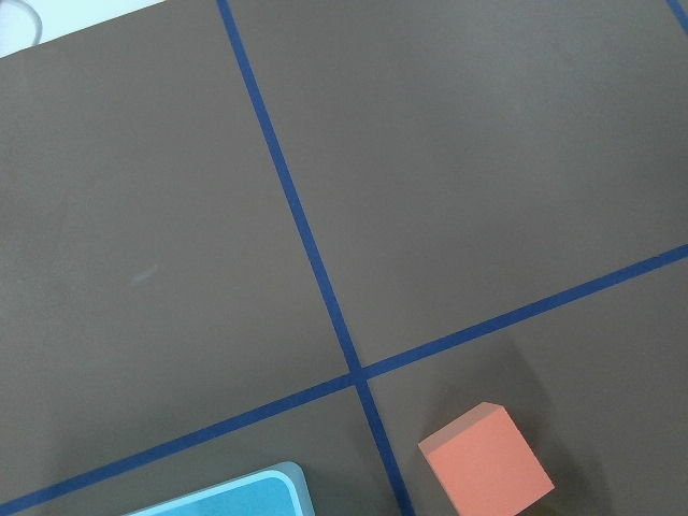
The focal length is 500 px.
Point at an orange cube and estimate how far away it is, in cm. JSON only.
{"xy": [486, 467], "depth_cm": 34.1}
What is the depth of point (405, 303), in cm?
42.5
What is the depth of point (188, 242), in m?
0.442
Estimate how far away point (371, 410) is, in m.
0.407
